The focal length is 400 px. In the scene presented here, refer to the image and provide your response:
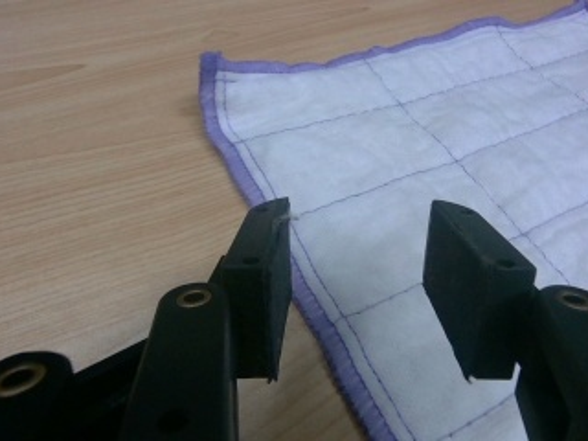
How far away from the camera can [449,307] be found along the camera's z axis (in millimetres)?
89

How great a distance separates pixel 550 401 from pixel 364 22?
0.814ft

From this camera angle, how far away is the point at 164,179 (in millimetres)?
173

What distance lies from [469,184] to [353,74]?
0.09 m

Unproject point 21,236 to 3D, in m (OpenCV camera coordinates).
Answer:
(-0.101, 0.006, 0.155)

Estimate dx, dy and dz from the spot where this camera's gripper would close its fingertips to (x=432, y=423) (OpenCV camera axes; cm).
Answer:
(2.5, 6.1, 0.9)

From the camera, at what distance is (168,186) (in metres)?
0.17

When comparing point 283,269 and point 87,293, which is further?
point 87,293

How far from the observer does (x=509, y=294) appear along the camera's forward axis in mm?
70

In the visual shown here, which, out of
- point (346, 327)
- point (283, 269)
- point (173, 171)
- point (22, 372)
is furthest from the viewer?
point (173, 171)

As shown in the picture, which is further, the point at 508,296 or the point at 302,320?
the point at 302,320

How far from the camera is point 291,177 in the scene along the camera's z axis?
176 mm

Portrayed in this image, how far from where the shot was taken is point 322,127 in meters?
0.19

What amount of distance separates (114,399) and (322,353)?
79 mm

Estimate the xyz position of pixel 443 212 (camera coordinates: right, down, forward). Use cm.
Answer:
(3.6, -0.2, 9.4)

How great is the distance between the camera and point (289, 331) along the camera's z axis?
0.14 meters

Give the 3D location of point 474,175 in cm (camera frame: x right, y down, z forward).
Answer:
(8.4, -2.1, 18.0)

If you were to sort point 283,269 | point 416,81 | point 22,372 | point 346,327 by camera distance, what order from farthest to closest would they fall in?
point 416,81
point 346,327
point 283,269
point 22,372

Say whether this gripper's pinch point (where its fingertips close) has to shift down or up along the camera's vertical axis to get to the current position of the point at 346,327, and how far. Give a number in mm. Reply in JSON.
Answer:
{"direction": "down", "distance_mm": 35}

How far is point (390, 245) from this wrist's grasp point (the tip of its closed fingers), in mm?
51

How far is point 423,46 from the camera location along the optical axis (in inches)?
9.47

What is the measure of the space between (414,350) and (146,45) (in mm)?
210

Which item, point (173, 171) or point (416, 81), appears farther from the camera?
point (416, 81)

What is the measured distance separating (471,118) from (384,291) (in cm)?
11.5

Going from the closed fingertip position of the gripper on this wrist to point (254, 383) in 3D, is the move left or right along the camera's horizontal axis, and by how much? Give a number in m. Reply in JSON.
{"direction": "left", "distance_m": 0.030}

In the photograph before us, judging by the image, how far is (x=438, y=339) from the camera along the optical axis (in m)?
0.13

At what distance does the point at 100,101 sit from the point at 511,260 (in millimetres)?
195
